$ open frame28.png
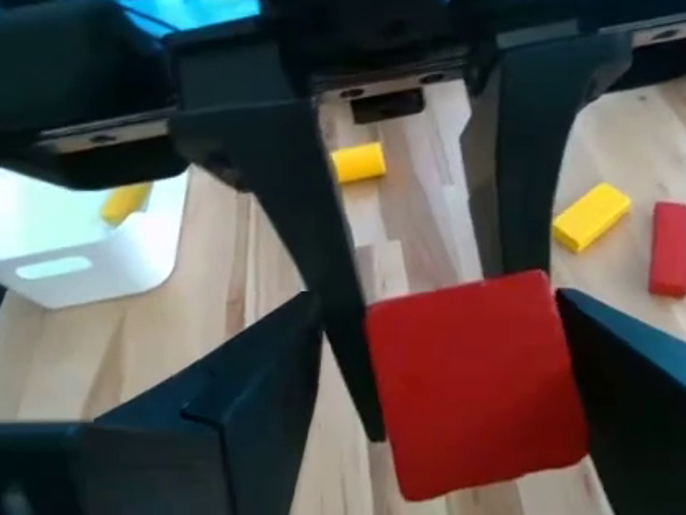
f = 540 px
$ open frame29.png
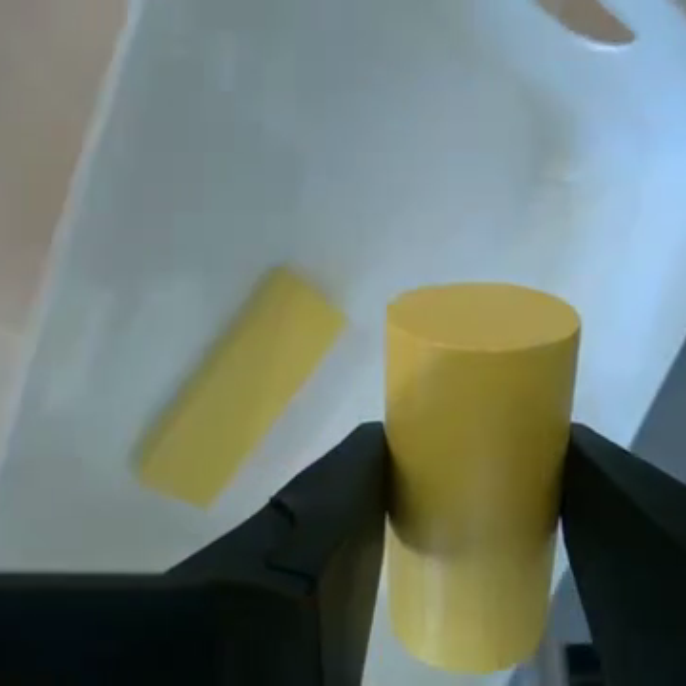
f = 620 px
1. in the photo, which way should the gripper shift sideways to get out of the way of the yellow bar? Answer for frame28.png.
Left.
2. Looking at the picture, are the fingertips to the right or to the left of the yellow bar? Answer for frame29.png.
Right.
